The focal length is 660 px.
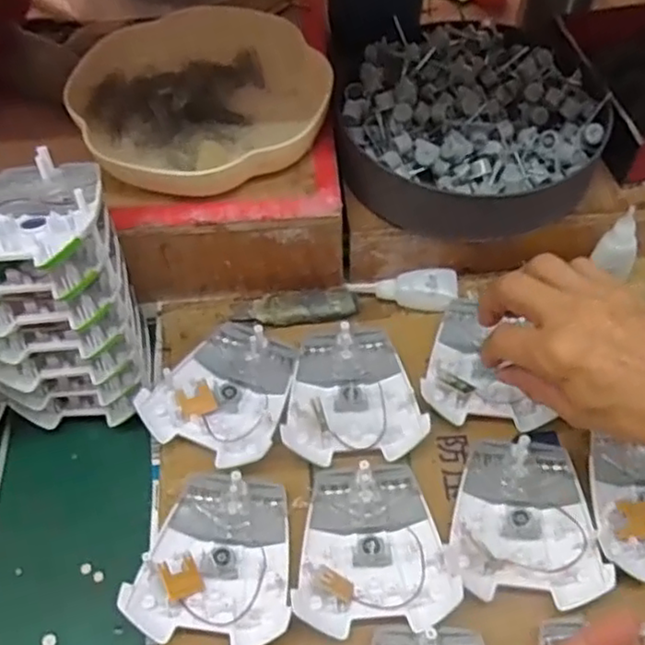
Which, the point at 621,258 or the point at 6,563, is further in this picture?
the point at 621,258

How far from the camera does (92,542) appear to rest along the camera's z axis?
1.498ft

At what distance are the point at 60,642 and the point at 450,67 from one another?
517mm

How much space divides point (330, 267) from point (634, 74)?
1.095 ft

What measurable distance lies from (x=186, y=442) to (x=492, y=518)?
0.222 meters

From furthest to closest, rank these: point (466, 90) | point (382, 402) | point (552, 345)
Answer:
point (466, 90)
point (382, 402)
point (552, 345)

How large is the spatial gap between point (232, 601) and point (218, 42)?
1.481 ft

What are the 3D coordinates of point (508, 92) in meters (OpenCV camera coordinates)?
(0.154, -0.190, 0.560)

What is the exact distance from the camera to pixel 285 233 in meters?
0.515

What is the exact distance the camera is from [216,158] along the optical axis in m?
0.519

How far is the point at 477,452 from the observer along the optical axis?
0.462 meters

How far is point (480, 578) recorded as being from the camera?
40.9 centimetres

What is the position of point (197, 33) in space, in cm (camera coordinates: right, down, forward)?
(-10.5, -24.3, 58.1)

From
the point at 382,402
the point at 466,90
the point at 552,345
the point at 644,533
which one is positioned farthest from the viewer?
the point at 466,90

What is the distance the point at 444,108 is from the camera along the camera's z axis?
1.748 ft

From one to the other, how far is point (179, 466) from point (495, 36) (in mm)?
442

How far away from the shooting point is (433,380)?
0.486 meters

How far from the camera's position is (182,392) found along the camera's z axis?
49.3cm

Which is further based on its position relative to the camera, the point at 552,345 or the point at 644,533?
the point at 644,533

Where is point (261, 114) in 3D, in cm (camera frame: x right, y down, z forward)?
(-5.1, -17.4, 57.3)

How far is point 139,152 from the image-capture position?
0.528m

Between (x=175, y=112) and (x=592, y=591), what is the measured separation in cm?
44.5
